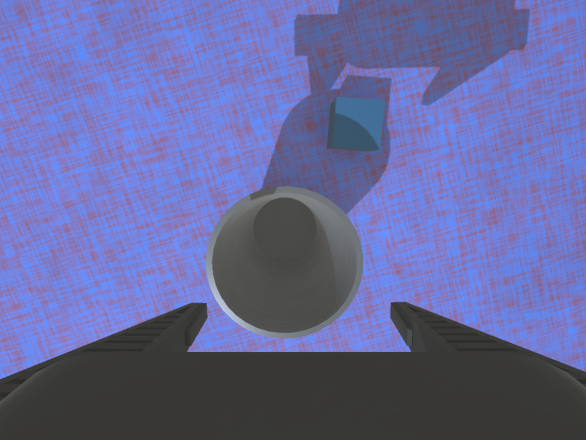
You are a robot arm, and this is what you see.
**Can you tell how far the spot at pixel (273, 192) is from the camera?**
Approximately 162 millimetres.

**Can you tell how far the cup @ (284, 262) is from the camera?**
Approximately 258 millimetres.

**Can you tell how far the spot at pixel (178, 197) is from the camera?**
Approximately 258 millimetres.

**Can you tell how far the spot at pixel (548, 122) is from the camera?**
Approximately 255 millimetres.

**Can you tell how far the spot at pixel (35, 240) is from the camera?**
Approximately 260 millimetres.

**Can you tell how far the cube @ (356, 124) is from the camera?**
Approximately 222 millimetres.

